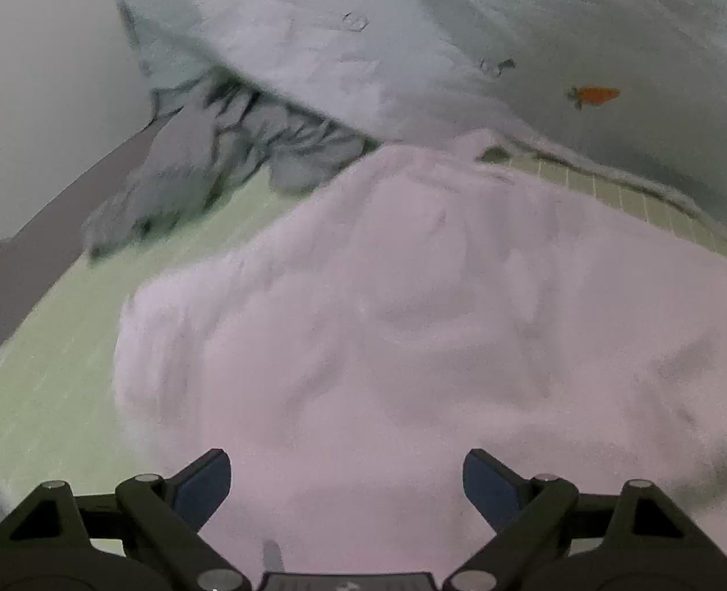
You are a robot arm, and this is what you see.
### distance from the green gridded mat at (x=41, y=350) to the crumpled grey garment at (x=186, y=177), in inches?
~8.9 in.

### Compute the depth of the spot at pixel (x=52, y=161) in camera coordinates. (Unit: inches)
~20.0 in.

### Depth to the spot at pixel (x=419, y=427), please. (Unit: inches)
~10.1 in.

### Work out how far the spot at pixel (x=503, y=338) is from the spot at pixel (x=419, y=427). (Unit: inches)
~3.7 in.

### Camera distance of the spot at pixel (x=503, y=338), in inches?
~11.8 in.

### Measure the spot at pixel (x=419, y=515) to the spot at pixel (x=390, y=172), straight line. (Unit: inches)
~12.4 in.

